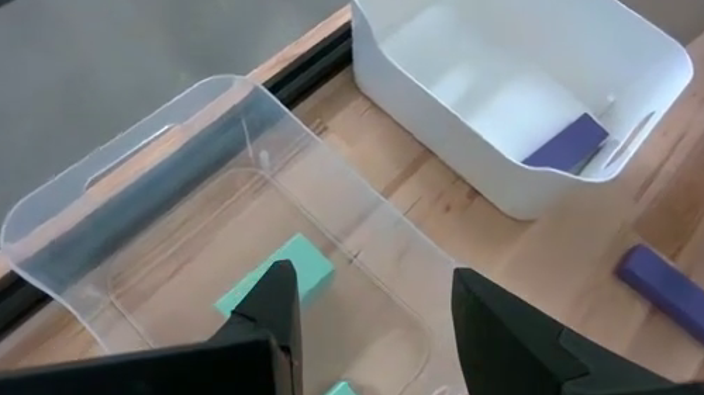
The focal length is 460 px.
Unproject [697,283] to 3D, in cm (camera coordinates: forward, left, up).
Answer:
(30.3, -24.2, -6.0)

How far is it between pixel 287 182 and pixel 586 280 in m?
0.21

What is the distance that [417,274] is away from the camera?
289mm

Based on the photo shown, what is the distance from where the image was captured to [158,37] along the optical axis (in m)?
1.39

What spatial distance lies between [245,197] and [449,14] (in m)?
0.23

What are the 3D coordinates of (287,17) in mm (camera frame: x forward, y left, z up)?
(1475, 201, 571)

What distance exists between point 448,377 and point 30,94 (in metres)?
1.42

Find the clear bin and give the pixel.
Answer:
(131, 222)

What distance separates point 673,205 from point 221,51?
51.58 inches

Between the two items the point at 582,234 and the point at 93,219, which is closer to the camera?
the point at 93,219

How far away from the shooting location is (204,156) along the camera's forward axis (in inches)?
11.45

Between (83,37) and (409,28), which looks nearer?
(409,28)

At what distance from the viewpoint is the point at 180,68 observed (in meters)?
1.35

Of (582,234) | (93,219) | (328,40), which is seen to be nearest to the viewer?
(93,219)

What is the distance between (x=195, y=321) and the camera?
267 millimetres

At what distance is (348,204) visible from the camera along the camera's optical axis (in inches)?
12.03

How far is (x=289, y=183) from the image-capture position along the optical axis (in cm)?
30.8

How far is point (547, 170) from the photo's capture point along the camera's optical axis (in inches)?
9.70

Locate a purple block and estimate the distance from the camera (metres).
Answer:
[568, 144], 0.321 metres
